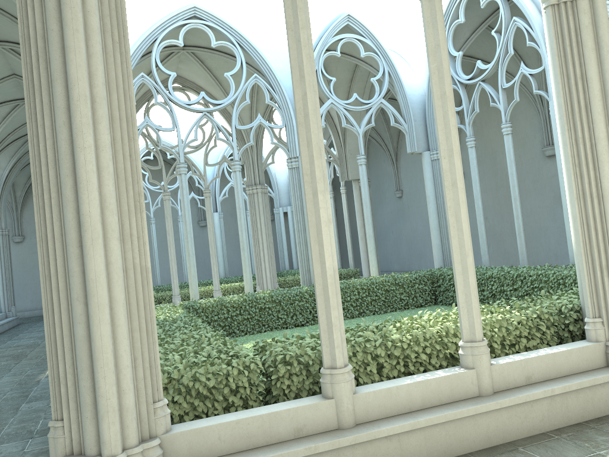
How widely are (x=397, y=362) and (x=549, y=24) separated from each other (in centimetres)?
356

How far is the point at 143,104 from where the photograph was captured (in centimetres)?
1656

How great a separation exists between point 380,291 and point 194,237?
61.2ft

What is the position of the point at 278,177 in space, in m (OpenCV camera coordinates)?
(-1.32, -2.63, 26.98)

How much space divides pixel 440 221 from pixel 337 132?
19.5ft

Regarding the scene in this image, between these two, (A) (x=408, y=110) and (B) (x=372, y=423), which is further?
(A) (x=408, y=110)

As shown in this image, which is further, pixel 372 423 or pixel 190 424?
pixel 372 423

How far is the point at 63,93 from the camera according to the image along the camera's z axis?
3415 millimetres

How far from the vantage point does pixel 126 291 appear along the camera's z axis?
11.5 ft

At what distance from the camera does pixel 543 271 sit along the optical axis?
9.63 meters

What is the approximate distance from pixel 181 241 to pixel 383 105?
1401 centimetres

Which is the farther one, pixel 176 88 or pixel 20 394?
pixel 176 88

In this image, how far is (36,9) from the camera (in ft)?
11.5

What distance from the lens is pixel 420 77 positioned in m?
15.1

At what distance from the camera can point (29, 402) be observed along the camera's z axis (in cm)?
758

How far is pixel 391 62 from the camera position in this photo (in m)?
14.1

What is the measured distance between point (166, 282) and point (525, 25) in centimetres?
2254

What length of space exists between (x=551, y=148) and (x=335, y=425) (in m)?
14.2

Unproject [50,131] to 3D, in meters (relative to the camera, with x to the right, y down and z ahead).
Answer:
(-1.67, -0.64, 3.47)

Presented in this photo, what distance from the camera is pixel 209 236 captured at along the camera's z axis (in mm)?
16899

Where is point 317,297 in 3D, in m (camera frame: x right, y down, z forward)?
(0.10, 0.54, 4.10)

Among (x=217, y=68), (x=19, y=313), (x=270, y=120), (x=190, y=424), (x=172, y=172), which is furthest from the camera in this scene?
(x=172, y=172)

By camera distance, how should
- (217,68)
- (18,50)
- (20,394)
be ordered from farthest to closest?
1. (217,68)
2. (18,50)
3. (20,394)
